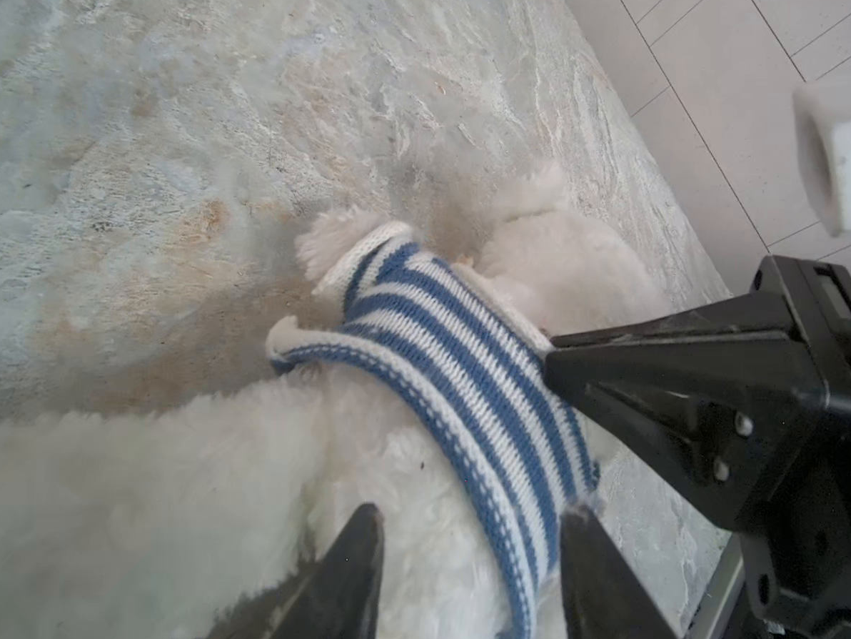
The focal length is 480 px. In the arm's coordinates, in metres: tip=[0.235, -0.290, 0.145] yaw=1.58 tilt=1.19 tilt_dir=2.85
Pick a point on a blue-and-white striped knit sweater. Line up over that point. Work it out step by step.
Blue-and-white striped knit sweater: pixel (429, 333)
Spot straight below the gripper: (254, 578)
Offset right in the image ≈ 0.018 m
Offset up in the image ≈ 0.064 m
Image right, in the arm's axes = (cos(yaw), sin(yaw)) = (cos(1.58), sin(1.58)) = (-0.009, 1.000)
Image up, in the arm's axes = (-sin(yaw), cos(yaw)) = (-1.000, -0.009)
Move = offset right × image right + offset up × image up = 0.018 × (-0.009, 1.000) + 0.064 × (-1.000, -0.009) = (-0.064, 0.017) m
Goal = tip + move = (0.235, -0.290) + (-0.064, 0.017) = (0.171, -0.273) m
Length of the move = √((-0.064)² + 0.017²) = 0.066 m
Lined up to begin with (within 0.02 m)? 0.066 ≥ 0.02, so no
